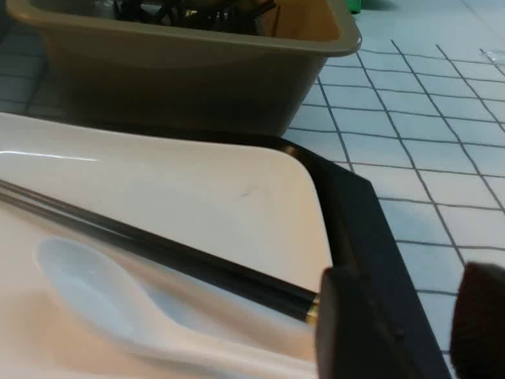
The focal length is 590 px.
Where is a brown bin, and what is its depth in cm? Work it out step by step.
Position in the image: (186, 74)
Edges: (7, 7), (359, 34)
Size in the image = √((359 − 7)² + (34 − 7)²) = 353 px
Physical size ≈ 22.3 cm
Depth = focal length × physical size ÷ size in the image = 590 × 22.3 ÷ 353 = 37.3 cm
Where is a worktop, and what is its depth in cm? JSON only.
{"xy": [484, 171], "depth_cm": 42.2}
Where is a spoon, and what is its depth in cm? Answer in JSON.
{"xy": [108, 295], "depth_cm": 28.9}
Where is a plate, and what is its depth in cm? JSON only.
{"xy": [192, 185], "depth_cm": 36.2}
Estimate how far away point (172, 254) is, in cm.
31.1
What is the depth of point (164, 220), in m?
0.335
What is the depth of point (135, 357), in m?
0.261
